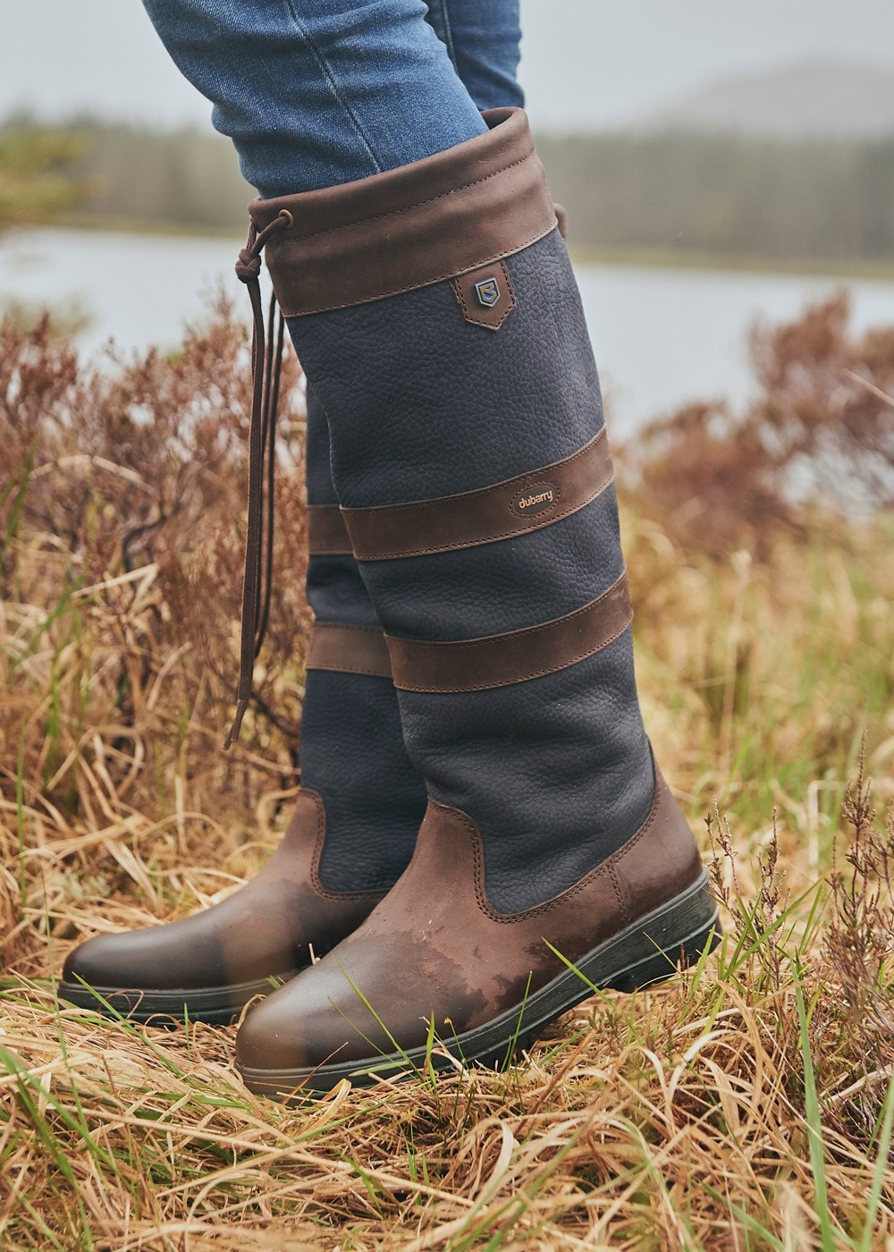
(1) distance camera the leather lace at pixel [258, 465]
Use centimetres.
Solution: 81.9 cm
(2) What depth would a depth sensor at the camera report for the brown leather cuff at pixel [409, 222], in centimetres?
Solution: 74.8 cm
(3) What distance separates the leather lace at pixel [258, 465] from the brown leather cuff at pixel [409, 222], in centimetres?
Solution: 14.1 cm
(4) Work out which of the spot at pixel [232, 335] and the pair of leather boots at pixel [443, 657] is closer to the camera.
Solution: The pair of leather boots at pixel [443, 657]
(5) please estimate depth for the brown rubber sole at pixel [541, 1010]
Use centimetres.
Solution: 80.6 cm
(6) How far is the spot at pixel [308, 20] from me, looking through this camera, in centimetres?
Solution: 72.4 cm
